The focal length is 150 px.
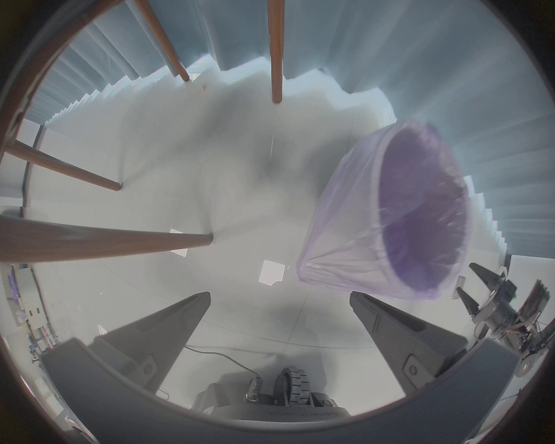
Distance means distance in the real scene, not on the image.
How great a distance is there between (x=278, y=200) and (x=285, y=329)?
1.127 ft

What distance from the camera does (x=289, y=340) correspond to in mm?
356

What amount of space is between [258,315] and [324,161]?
1.415 feet

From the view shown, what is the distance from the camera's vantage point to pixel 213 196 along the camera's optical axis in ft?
1.133

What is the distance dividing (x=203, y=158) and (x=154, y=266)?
1.075 feet

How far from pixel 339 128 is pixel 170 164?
1.545 ft

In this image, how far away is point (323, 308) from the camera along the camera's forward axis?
36.0cm

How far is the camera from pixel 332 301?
361 mm

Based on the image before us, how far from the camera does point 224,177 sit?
0.345 meters

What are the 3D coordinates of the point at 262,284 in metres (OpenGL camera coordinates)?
(-0.036, -0.155, -0.353)

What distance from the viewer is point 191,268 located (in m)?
0.345

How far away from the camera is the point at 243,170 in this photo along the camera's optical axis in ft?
1.135

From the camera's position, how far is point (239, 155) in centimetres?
34.4

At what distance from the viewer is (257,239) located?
13.85 inches

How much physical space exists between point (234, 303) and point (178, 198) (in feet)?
1.009

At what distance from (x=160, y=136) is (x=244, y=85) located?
11.43 inches

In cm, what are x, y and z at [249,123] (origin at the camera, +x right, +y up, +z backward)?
(-7.3, 25.5, -34.3)

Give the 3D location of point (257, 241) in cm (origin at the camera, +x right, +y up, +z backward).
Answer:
(-4.8, -4.7, -35.2)
